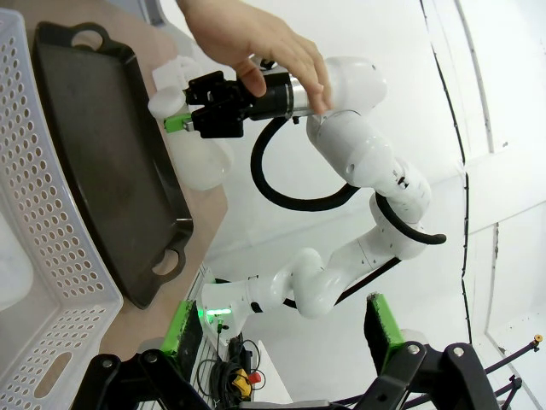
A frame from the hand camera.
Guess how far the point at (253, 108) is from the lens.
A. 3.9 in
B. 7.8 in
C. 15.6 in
C

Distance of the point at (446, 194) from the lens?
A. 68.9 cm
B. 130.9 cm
B

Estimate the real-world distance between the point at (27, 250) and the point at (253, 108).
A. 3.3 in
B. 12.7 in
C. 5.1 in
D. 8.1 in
B

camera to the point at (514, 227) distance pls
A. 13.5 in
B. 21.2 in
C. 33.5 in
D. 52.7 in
D

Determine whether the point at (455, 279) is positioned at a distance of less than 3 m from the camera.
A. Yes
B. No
A

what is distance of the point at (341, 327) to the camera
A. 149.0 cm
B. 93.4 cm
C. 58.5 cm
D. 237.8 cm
A

